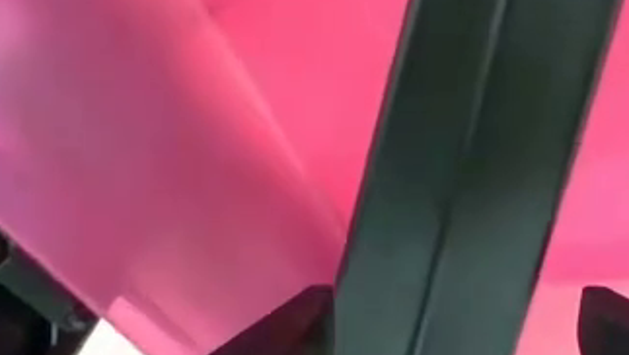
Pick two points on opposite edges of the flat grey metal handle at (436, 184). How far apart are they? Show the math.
Real size ≈ 3.2 cm
Endpoints: (366, 166), (555, 216)
Size in the image = √((555 − 366)² + (216 − 166)²) = 196 px
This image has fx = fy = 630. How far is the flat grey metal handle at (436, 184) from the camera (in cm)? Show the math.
Distance from the camera = focal length × real size ÷ size in the image = 630 × 3.2 ÷ 196 = 10.3 cm
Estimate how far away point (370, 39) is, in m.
0.147
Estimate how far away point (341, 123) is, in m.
0.168
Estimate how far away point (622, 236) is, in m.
0.176
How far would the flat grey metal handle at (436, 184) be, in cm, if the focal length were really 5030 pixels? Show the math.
Distance from the camera = focal length × real size ÷ size in the image = 5030 × 3.2 ÷ 196 = 82.1 cm
